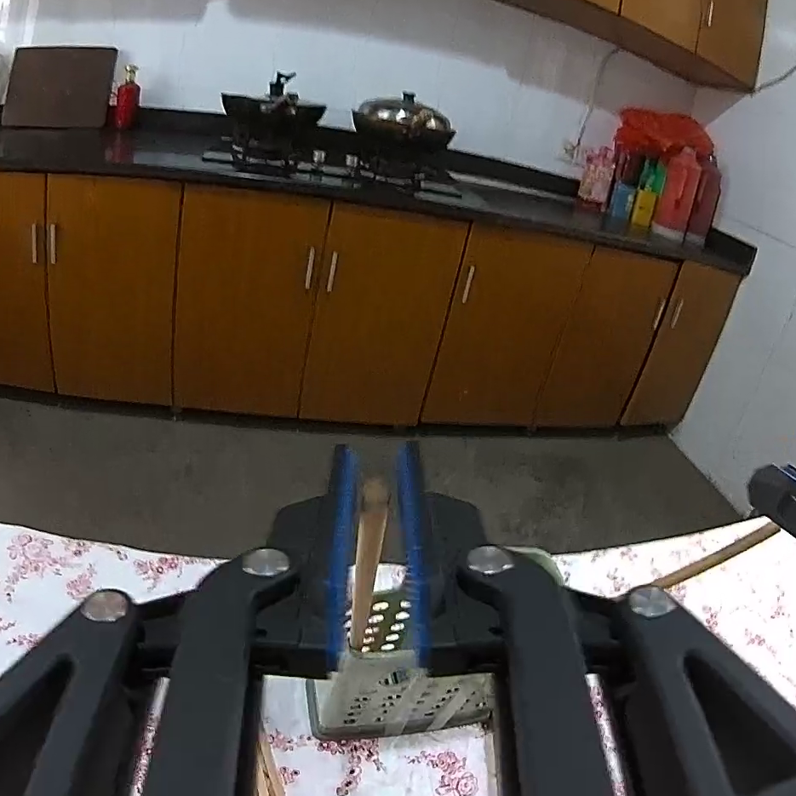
> depth of the pot near (404, 122)
Measure in m.
1.40 m
> Estimate the physical length of the pot near (404, 122) from the picture. Measure in m.
0.28 m
